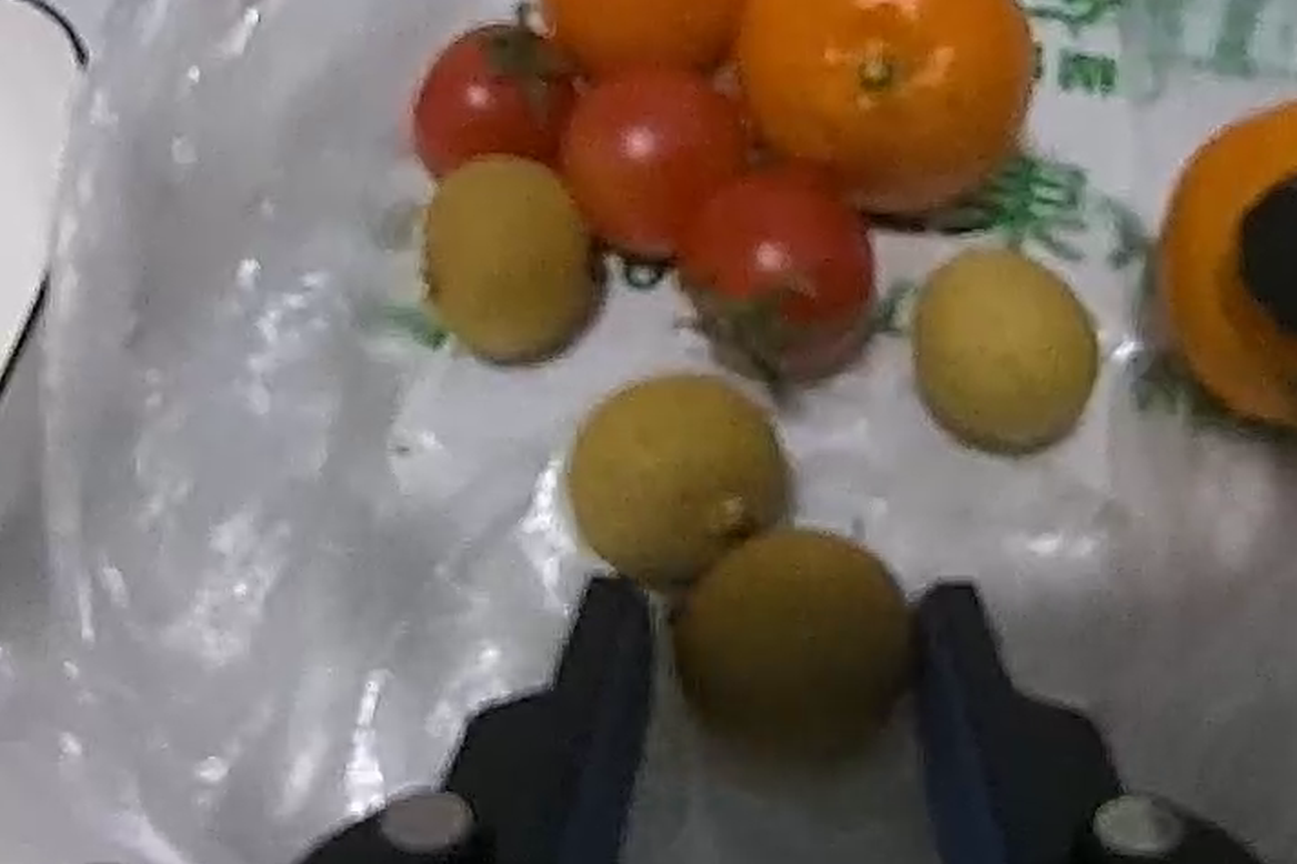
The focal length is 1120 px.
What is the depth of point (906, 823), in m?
0.118
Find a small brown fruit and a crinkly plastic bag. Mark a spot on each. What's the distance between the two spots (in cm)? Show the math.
Small brown fruit: pixel (790, 646), depth ≈ 11.0 cm
Crinkly plastic bag: pixel (271, 182), depth ≈ 15.5 cm
Offset across the image ≈ 9.4 cm
Depth offset = 15.5 − 11.0 = 4.5 cm
Total distance = √(offset across the image² + depth offset²) = √(9.4² + 4.5²) = 10.4 cm
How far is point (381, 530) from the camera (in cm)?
14.2
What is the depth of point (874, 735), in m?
0.115
